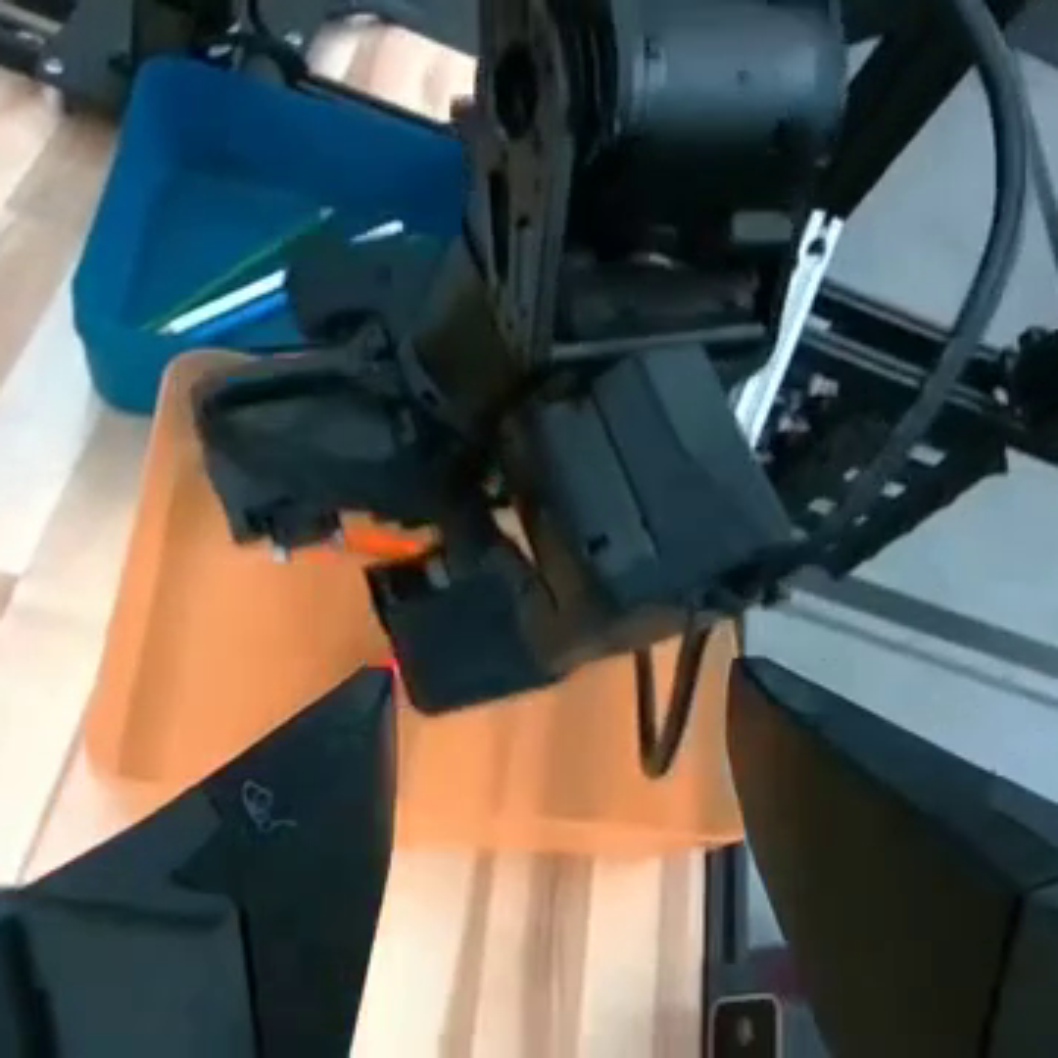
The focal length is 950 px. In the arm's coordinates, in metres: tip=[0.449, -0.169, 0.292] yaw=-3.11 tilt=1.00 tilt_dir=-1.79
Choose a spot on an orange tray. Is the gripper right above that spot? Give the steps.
Orange tray: at (242, 630)
Where the gripper would land: (211, 1027)
Error right in the picture ≈ -0.010 m (measured in the arm's xy plane; from this camera angle, the point appears right of the landing spot)
Error up in the picture ≈ 0.153 m
Picture right, in the arm's axes = (cos(yaw), sin(yaw)) = (cos(-3.11), sin(-3.11)) = (-1.000, -0.032)
Picture up, in the arm's axes = (-sin(yaw), cos(yaw)) = (0.032, -1.000)
Move = error right * picture right + error up * picture up = -0.010 * (-1.000, -0.032) + 0.153 * (0.032, -1.000) = (0.015, -0.153) m
Target = tip + move = (0.449, -0.169) + (0.015, -0.153) = (0.464, -0.322) m
Length of the move = sqrt(0.015^2 + (-0.153)^2) = 0.154 m
Lined up (within 0.02 m)? 0.154 >= 0.02, so no
